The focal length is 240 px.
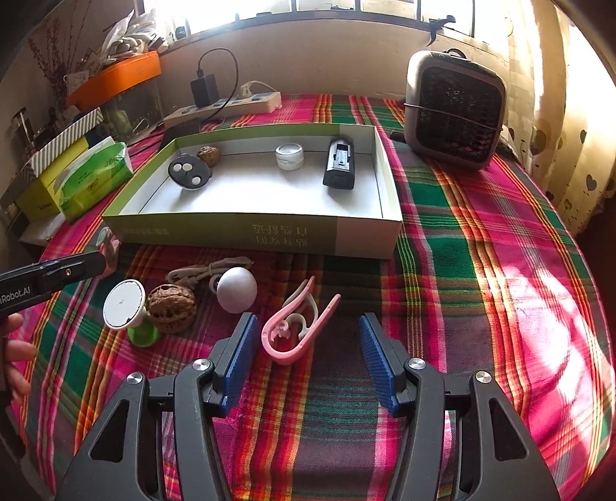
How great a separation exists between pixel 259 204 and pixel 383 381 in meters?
0.162

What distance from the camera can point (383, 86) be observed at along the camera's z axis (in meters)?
0.421

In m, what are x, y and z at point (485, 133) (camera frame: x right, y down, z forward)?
(0.194, -0.135, 0.175)

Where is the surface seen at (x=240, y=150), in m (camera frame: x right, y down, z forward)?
(-0.077, -0.125, 0.247)

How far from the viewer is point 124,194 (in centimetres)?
17.4

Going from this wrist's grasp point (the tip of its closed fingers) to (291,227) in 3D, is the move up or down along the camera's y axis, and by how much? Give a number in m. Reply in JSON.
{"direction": "up", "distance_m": 0.055}

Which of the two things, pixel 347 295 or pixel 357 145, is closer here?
pixel 347 295

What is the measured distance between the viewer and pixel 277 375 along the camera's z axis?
0.111 meters

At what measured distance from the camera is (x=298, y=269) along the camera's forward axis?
15.0 cm

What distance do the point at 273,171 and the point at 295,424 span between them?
211mm

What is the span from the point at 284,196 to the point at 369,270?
9.7cm

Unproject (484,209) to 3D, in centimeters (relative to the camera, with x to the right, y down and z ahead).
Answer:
(17.6, -4.9, 18.2)

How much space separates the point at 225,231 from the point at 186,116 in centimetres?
39.9

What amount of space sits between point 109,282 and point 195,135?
0.190 metres

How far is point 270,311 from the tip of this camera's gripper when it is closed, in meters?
0.023

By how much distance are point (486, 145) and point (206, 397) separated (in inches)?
12.29

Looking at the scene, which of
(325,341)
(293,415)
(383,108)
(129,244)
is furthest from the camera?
(383,108)

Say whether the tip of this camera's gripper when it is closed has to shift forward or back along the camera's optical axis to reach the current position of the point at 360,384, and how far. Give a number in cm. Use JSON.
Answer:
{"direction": "back", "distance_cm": 2.4}

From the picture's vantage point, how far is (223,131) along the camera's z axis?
0.230 metres

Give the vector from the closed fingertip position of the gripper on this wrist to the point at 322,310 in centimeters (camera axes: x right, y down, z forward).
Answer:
(0.8, -0.7, 0.3)

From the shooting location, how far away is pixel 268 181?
212mm

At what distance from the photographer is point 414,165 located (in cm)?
22.4

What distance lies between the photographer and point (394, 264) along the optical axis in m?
0.148

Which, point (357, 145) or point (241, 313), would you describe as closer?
point (241, 313)

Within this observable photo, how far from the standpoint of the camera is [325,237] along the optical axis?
0.469ft

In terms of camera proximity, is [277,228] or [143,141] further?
[143,141]

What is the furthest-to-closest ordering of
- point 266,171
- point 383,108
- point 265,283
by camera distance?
point 383,108 > point 266,171 > point 265,283
